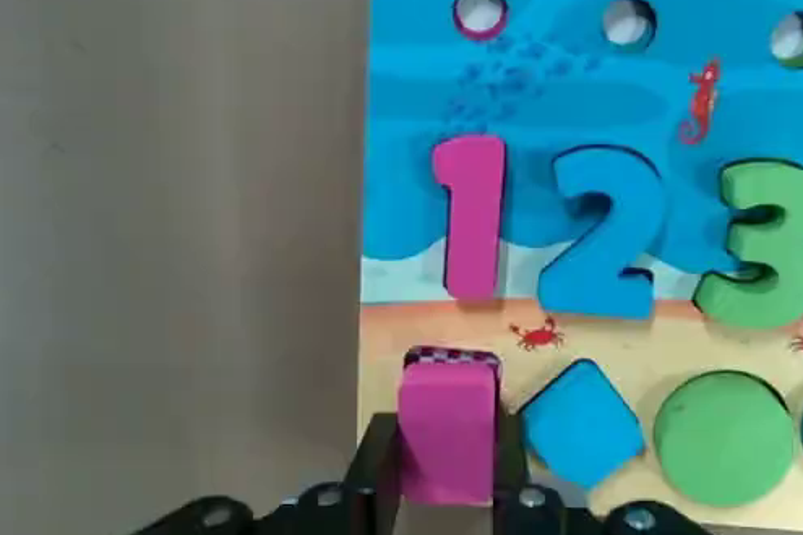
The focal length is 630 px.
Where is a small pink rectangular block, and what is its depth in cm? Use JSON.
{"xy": [445, 401], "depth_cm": 14.2}
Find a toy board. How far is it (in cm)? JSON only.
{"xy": [683, 128], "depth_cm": 13.7}
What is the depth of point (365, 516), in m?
0.116
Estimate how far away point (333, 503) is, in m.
0.107
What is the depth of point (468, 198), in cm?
13.5
